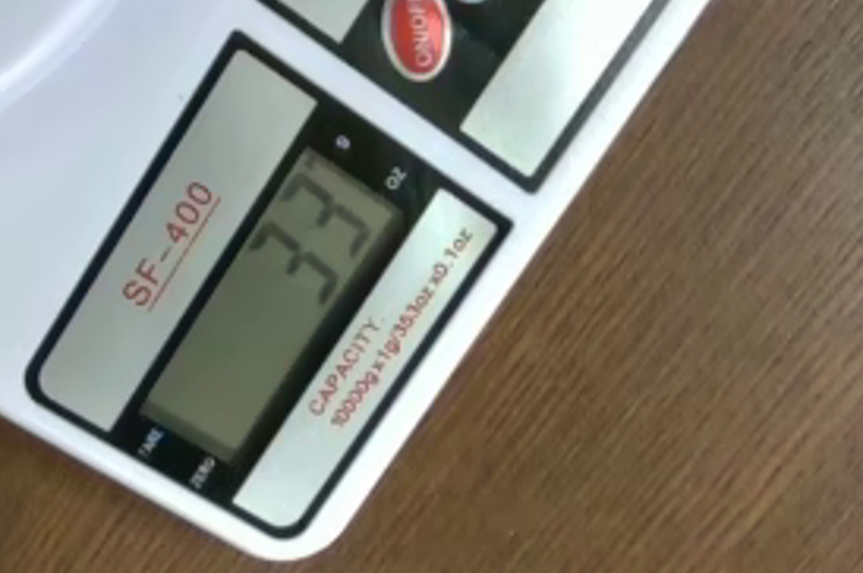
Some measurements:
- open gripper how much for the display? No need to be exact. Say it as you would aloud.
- two centimetres
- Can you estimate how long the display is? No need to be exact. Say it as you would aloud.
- five centimetres
